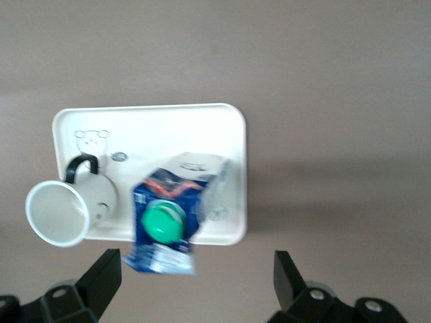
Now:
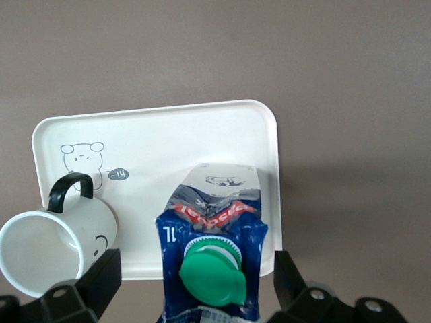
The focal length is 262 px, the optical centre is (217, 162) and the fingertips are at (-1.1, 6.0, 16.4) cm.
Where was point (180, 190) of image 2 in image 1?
[156, 171]
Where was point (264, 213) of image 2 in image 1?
[233, 195]
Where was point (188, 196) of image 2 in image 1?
[160, 176]
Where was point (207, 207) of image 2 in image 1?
[175, 184]
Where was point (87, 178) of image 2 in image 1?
[94, 159]
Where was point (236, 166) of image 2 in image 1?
[210, 156]
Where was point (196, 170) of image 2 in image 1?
[177, 157]
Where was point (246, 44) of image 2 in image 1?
[225, 58]
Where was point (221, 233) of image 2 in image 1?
[174, 200]
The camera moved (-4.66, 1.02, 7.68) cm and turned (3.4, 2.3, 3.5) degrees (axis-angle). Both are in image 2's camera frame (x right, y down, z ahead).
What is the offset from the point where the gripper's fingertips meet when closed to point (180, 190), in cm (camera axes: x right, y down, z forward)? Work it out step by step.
Same point in image 1: (156, 171)
Lens distortion: small
With the camera's turn undone = (156, 171) rotated by (-3.4, -2.3, -3.5) degrees = (146, 191)
Parallax in x = 146 − 180 = -34 px
Pixels from centre = 146 − 217 = -71 px
Depth = (focal length × move right − pixels from centre × move ahead) ÷ parallax = (262 × (-4.66) − (-71) × 7.68) ÷ (-34) = (-1220.92 − (-545.28)) ÷ (-34) = -675.64 ÷ (-34) = 19.9 cm
Right of the camera = (x − centre x) × depth ÷ focal length = (180 − 217) × 19.9 ÷ 262 = -2.8 cm
Down from the camera = (y − centre y) × depth ÷ focal length = (190 − 162) × 19.9 ÷ 262 = 2.1 cm
From the fingertips = (right, down, depth) − fingertips = (-2.8, 2.1, 19.9) − (-1.1, 6.0, 16.4) = (-1.7, -3.9, 3.5) cm
Is that point where the fingertips would close? no
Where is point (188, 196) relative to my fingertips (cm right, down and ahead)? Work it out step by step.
Same point in image 1: (160, 176)
Lens distortion: small
With the camera's turn undone = (160, 176) rotated by (-3.4, -2.3, -3.5) degrees = (150, 196)
Parallax in x = 150 − 188 = -38 px
Pixels from centre = 150 − 217 = -67 px
Depth = (focal length × move right − pixels from centre × move ahead) ÷ parallax = (262 × (-4.66) − (-67) × 7.68) ÷ (-38) = (-1220.92 − (-514.56)) ÷ (-38) = -706.36 ÷ (-38) = 18.6 cm
Right of the camera = (x − centre x) × depth ÷ focal length = (188 − 217) × 18.6 ÷ 262 = -2.1 cm
Down from the camera = (y − centre y) × depth ÷ focal length = (196 − 162) × 18.6 ÷ 262 = 2.4 cm
From the fingertips = (right, down, depth) − fingertips = (-2.1, 2.4, 18.6) − (-1.1, 6.0, 16.4) = (-1.0, -3.6, 2.2) cm
Is that point where the fingertips would close? no
